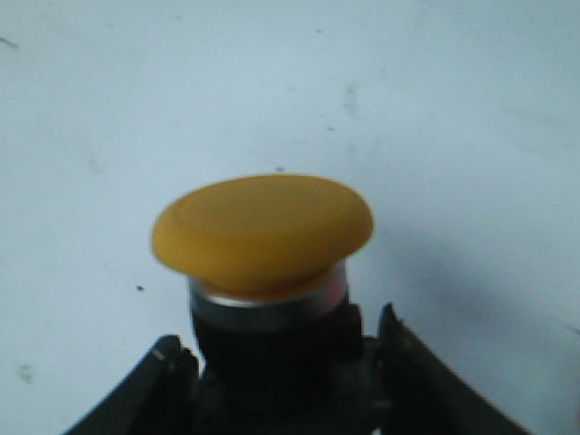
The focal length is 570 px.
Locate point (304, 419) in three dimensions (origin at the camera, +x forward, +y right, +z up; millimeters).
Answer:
(99, 2, -35)

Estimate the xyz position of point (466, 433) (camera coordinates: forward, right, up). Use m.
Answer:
(0.075, 0.023, -0.028)

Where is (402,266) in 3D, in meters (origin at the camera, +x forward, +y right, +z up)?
(0.271, 0.053, -0.023)

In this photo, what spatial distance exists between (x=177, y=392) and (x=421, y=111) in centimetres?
20.6

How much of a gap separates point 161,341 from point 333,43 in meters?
0.196

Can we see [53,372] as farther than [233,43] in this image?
Yes

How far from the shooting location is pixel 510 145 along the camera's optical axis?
10.28 inches

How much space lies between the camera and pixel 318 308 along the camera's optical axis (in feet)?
0.314

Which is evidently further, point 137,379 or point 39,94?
point 39,94

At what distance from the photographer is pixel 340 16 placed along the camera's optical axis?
0.267 m

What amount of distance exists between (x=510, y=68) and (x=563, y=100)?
0.027 metres

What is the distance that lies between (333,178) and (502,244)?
3.27 inches

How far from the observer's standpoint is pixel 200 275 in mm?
93

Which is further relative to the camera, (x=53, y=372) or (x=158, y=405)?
(x=53, y=372)

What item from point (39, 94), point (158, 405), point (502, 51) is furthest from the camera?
point (39, 94)

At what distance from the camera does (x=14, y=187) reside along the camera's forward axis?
29.3cm

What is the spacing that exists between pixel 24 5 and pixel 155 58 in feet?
0.242

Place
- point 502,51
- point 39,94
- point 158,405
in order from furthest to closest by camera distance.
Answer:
point 39,94
point 502,51
point 158,405

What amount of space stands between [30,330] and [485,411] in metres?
0.274

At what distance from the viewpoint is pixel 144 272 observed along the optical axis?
0.942 ft

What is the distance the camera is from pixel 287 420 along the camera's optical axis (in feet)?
0.324

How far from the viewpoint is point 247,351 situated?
0.312 ft

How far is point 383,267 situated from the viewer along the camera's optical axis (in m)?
0.272
